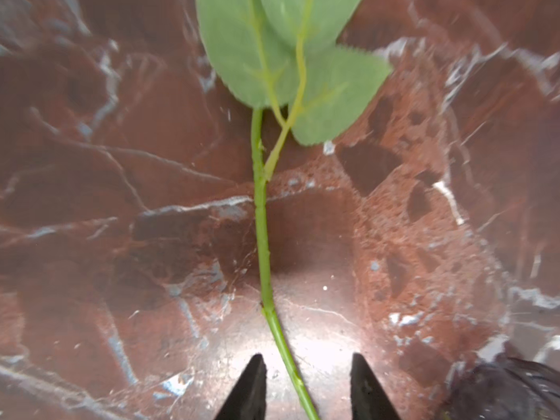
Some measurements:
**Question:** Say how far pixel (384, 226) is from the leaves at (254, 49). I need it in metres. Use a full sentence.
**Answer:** The 3D distance between pixel (384, 226) and the leaves at (254, 49) comes to 0.090 m.

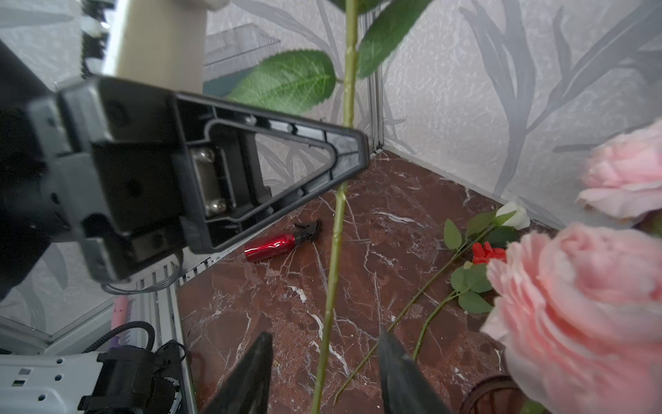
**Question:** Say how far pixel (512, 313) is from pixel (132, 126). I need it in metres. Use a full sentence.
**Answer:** The 3D distance between pixel (512, 313) and pixel (132, 126) comes to 0.167 m.

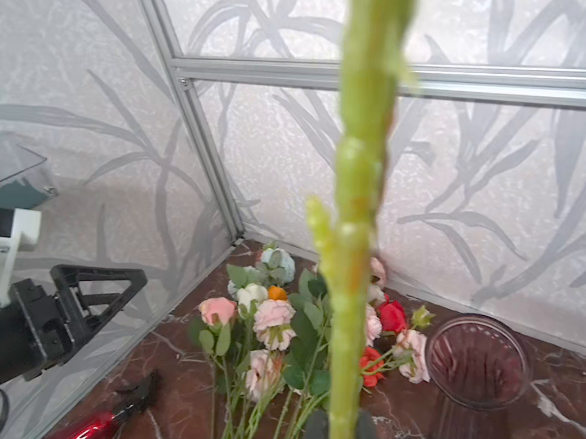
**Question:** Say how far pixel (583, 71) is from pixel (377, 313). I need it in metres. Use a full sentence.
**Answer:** The 3D distance between pixel (583, 71) and pixel (377, 313) comes to 0.410 m.

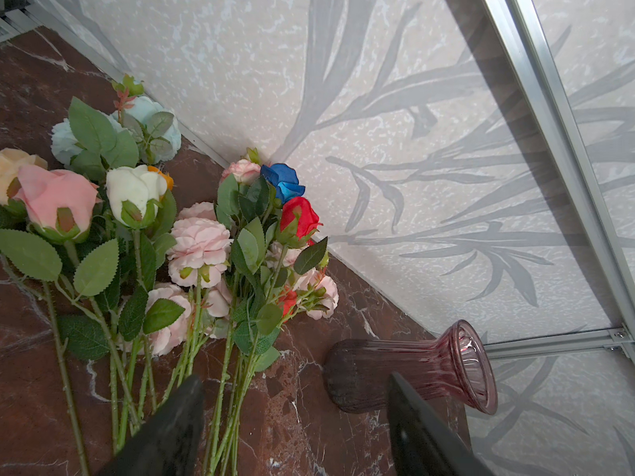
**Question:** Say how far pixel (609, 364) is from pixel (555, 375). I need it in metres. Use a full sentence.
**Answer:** The 3D distance between pixel (609, 364) and pixel (555, 375) comes to 0.104 m.

